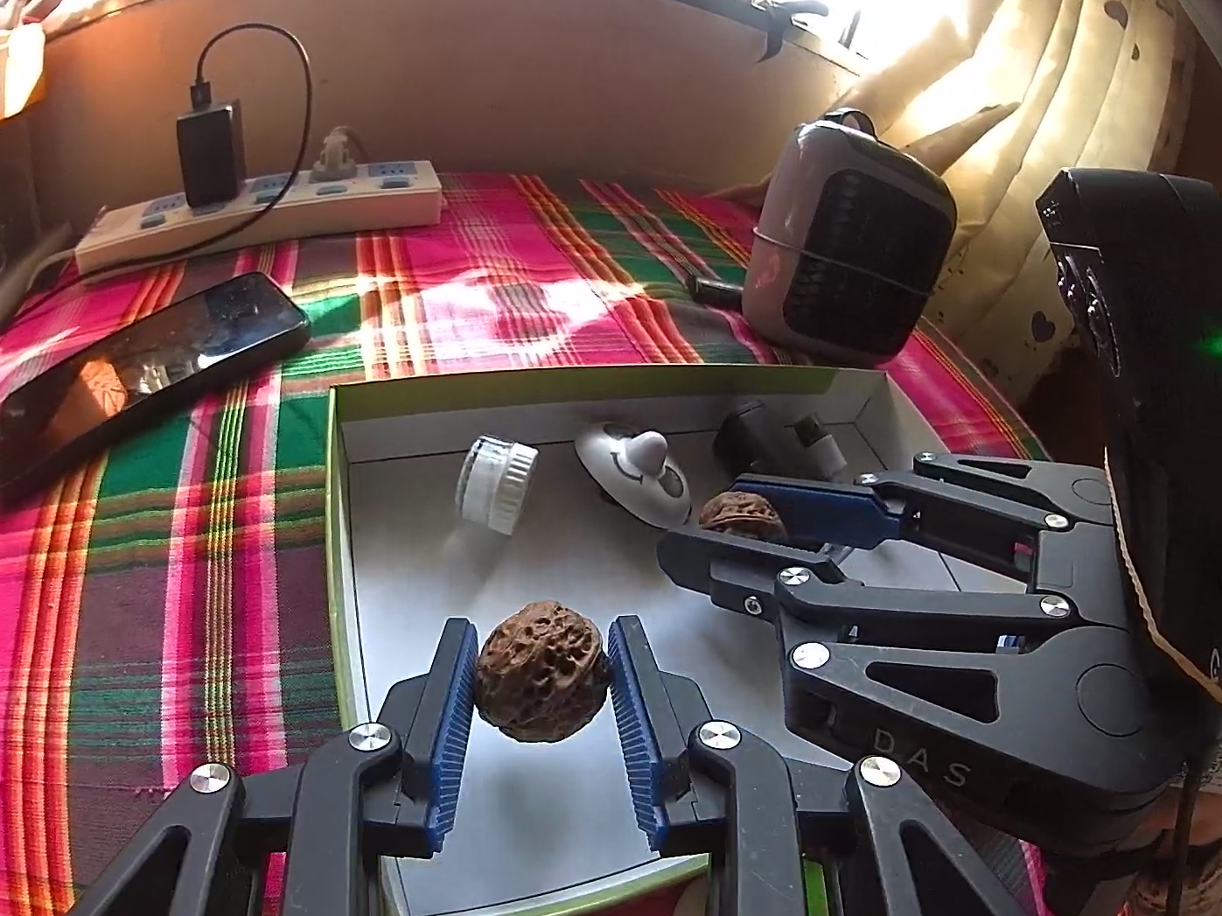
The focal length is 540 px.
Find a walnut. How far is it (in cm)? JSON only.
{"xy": [541, 671], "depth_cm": 10.5}
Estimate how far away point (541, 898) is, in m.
0.102
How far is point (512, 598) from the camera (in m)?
0.154
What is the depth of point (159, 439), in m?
0.171
